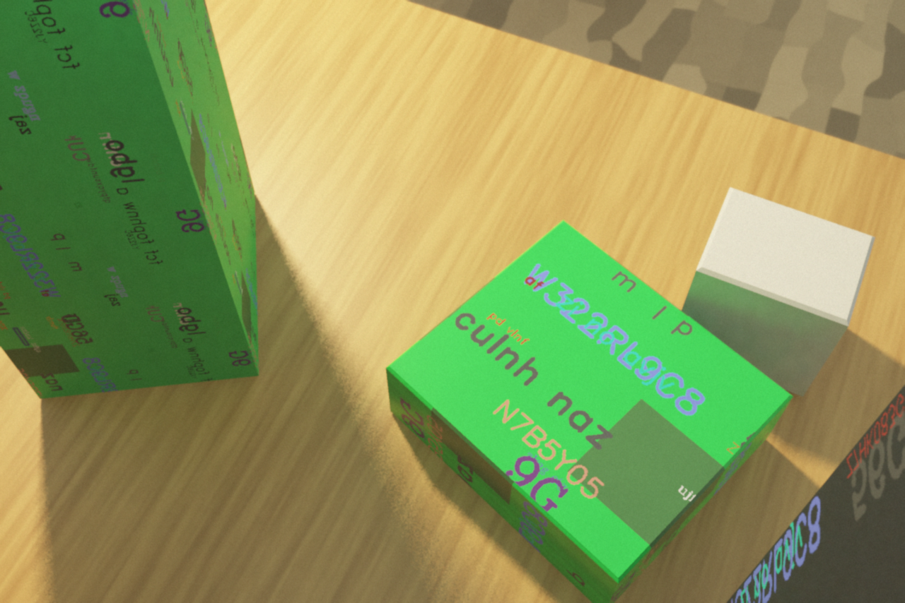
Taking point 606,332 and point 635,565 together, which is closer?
point 635,565

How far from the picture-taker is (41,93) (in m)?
0.193

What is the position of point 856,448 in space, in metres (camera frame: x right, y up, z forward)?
(0.065, -0.024, 0.162)

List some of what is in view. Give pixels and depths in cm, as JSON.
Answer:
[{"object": "block", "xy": [778, 287], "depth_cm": 26.4}]

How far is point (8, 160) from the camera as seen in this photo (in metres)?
0.207

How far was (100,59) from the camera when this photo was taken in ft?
0.616

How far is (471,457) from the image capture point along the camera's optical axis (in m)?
0.261

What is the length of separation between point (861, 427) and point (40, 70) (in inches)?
9.12

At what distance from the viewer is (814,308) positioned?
0.260 meters

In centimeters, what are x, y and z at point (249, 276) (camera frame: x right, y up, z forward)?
(-6.0, 0.7, 29.6)

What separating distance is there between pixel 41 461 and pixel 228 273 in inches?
3.22

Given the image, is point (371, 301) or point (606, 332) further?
point (371, 301)

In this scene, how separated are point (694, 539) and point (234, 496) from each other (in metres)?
0.125

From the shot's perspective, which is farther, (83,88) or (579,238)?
(579,238)

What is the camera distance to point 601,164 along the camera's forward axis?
34.0cm

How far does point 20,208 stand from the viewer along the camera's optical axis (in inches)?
8.67

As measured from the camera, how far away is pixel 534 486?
249 millimetres

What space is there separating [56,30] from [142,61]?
0.016m
